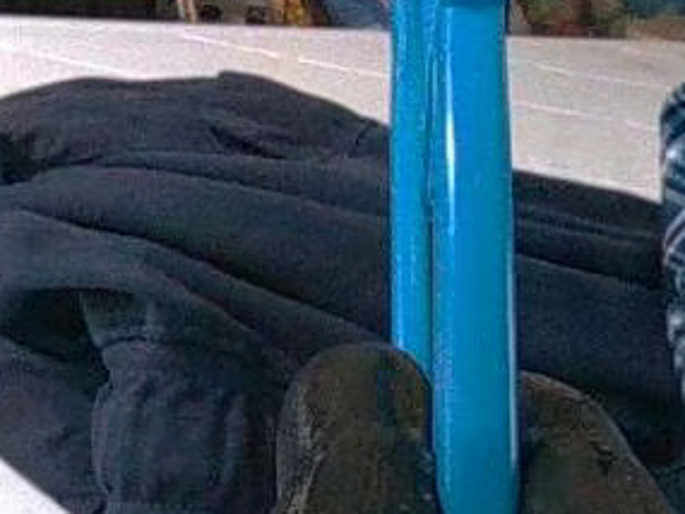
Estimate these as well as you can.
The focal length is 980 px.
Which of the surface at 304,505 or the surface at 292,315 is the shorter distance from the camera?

Closer: the surface at 304,505

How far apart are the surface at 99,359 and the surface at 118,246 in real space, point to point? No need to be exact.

They're about 3cm apart.

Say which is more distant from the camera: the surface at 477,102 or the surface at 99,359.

I'd go with the surface at 99,359.

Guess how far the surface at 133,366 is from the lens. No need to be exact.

Its depth is about 22cm.

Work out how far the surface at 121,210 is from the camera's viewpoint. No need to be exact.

Maybe 26cm.

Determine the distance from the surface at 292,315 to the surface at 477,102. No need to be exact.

I'd say 16cm.

